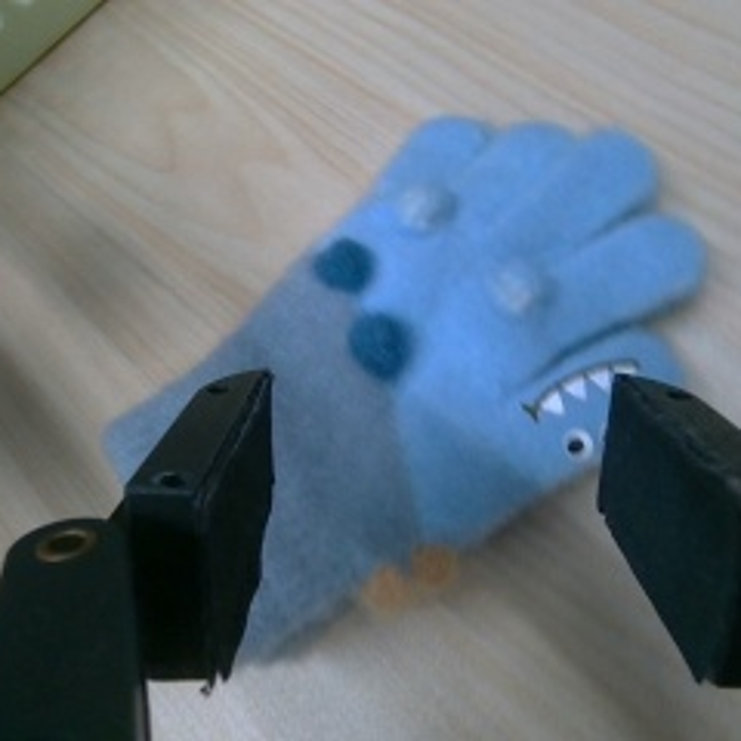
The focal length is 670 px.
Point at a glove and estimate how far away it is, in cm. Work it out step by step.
Pixel: (461, 338)
Opposite edges: (330, 236), (518, 514)
Size in the image = sqrt((518 - 330)**2 + (514 - 236)**2) = 336 px
Physical size ~ 7.1 cm
Depth = focal length * physical size / size in the image = 670 * 7.1 / 336 = 14.2 cm
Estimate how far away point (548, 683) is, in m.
0.129
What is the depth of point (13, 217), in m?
0.213
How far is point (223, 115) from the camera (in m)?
0.205
